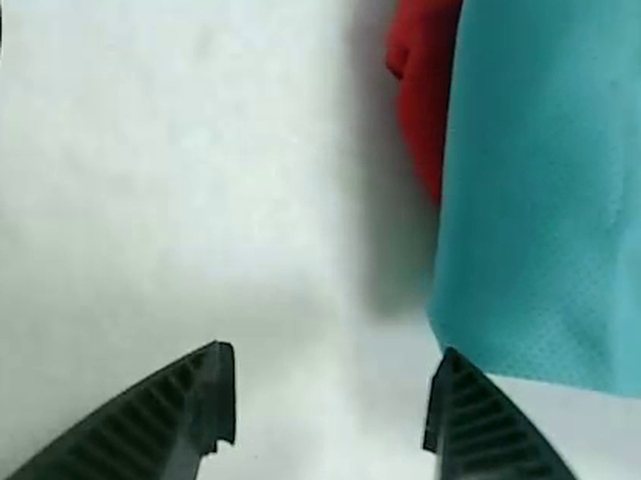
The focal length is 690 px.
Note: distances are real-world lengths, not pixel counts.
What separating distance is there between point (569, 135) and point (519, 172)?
0.01m

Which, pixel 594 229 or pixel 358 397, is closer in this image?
pixel 594 229

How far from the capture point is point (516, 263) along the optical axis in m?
0.13

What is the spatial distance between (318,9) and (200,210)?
0.06 m

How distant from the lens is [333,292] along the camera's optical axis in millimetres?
150

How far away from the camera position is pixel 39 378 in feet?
0.43

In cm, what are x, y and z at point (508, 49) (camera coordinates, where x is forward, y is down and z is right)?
(13.0, -3.4, 3.4)

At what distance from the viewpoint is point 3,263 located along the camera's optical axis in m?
0.14

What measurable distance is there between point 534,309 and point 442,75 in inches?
2.01

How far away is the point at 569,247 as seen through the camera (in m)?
0.12

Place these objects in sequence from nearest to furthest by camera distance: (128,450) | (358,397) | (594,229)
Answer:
(128,450), (594,229), (358,397)

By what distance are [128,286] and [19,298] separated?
0.02 metres

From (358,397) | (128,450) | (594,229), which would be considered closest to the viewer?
(128,450)

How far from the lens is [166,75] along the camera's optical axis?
0.15 metres

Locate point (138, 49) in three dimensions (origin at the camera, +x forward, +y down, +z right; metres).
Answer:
(0.150, -0.041, -0.040)

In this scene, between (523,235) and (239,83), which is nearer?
(523,235)

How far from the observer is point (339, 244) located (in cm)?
15.2

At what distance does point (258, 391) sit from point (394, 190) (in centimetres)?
5.4

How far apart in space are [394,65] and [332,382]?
2.75 inches

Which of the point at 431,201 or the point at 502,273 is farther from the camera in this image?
the point at 431,201

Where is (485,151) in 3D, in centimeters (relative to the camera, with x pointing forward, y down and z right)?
(13.1, -1.6, 3.0)

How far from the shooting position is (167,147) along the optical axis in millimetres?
148

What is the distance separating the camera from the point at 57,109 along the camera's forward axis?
14.3 cm
